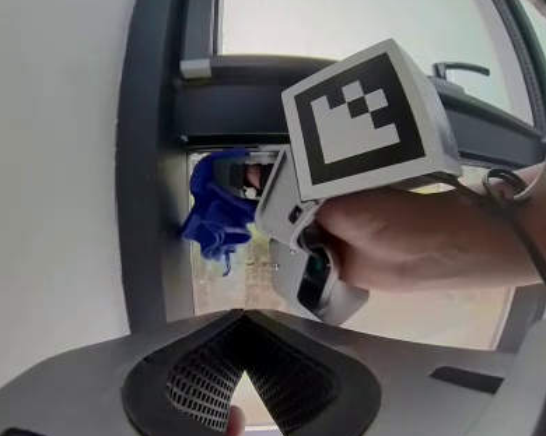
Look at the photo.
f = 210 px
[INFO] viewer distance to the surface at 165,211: 8 inches
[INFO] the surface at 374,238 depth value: 5 inches
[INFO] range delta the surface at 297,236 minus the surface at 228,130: -4 inches
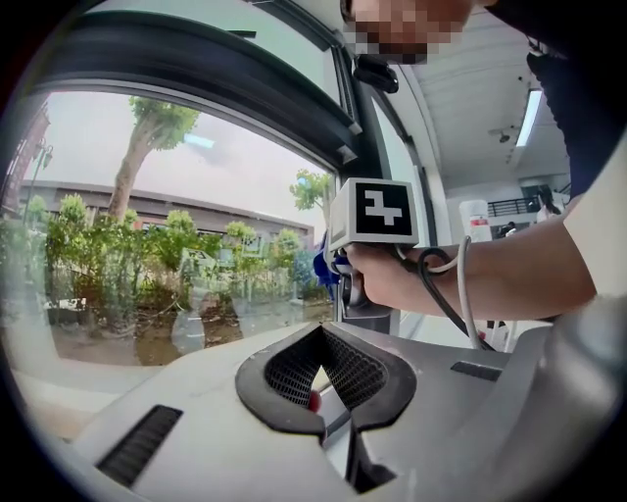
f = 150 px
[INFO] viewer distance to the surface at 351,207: 5 inches
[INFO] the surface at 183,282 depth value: 7 inches
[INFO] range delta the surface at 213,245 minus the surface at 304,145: -5 inches
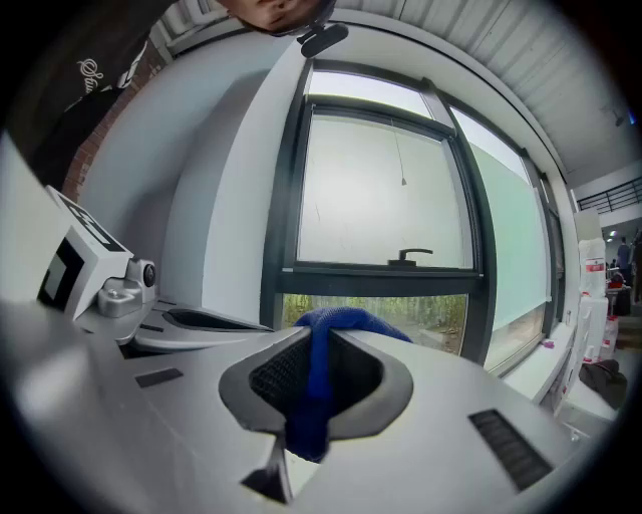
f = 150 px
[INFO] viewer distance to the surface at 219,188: 8 inches
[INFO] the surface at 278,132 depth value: 18 inches
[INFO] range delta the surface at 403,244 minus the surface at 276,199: 5 inches
